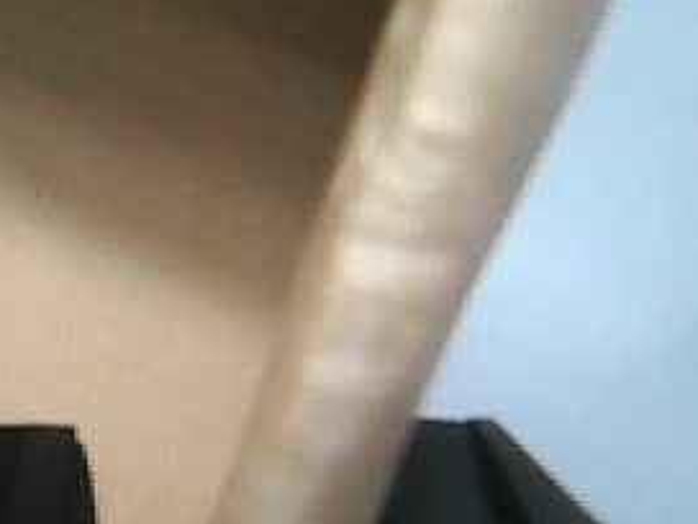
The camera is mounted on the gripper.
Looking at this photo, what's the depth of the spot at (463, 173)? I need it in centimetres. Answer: ~8.1 cm
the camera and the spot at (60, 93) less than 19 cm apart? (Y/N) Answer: N
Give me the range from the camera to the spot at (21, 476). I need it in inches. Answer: ~4.0 in
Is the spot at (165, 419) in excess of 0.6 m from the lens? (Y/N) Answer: N
